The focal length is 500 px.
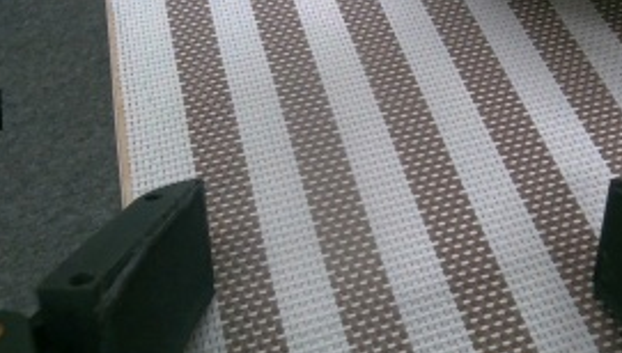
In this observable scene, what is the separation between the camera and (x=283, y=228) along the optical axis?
0.359 ft

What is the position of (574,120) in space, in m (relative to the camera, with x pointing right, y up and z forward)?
(0.064, 0.014, 0.116)

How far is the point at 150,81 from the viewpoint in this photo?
13.1 cm

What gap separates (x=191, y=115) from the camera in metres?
0.125

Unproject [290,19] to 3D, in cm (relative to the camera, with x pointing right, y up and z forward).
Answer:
(-0.5, 4.3, 13.8)

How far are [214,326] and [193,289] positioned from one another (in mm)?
18

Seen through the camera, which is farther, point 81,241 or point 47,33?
point 47,33

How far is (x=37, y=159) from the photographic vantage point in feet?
2.981

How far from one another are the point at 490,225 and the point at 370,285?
0.096 feet

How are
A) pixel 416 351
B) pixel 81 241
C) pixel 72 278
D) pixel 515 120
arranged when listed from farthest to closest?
pixel 81 241 > pixel 515 120 > pixel 416 351 > pixel 72 278

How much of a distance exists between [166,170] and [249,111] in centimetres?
2.4

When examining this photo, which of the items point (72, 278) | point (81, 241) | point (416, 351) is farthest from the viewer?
point (81, 241)

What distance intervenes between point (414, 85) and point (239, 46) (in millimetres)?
47

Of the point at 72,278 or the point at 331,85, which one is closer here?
the point at 72,278

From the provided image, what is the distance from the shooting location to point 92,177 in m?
0.883

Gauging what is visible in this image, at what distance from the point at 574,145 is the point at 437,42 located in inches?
1.73

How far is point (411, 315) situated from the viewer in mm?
98

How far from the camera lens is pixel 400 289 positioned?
10.1 centimetres

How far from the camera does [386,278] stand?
0.335 ft

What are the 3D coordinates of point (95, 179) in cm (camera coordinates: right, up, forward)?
(-36.4, -0.6, 87.9)

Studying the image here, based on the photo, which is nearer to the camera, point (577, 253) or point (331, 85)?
point (577, 253)

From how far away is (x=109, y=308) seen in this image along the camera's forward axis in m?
0.063
